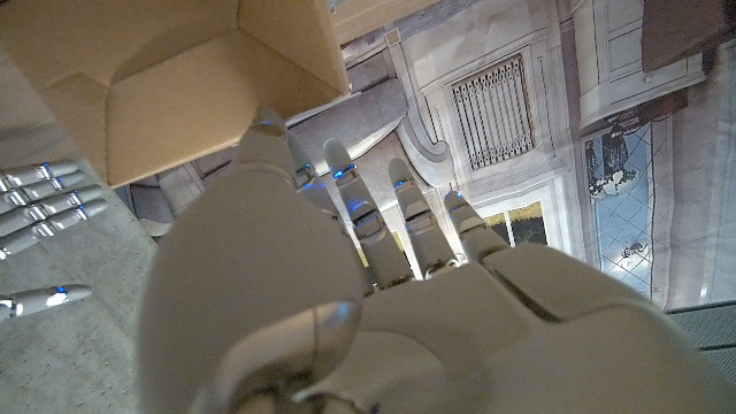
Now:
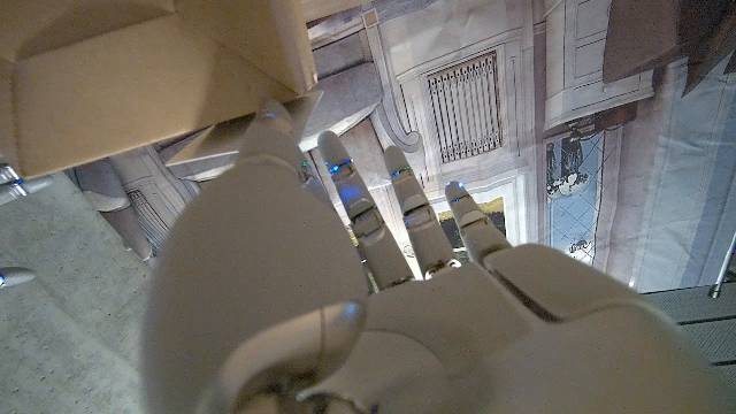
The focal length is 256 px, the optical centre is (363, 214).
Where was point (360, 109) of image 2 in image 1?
[386, 124]
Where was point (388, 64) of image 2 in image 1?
[411, 78]
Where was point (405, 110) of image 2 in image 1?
[430, 121]
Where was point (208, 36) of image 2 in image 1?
[264, 46]
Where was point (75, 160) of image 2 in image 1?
[149, 169]
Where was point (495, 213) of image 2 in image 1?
[532, 218]
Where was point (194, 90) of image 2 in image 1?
[251, 96]
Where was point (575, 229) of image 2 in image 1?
[627, 231]
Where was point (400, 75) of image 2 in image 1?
[424, 87]
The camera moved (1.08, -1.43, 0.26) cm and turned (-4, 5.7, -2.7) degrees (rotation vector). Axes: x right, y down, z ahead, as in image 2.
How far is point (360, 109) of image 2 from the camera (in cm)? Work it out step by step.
In image 1: (386, 124)
Lens distortion: small, but non-square pixels can throw off triangulation
Depth ~ 57.2 cm
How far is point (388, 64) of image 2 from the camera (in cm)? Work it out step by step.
In image 1: (411, 78)
Lens distortion: small, but non-square pixels can throw off triangulation
Depth ~ 53.1 cm
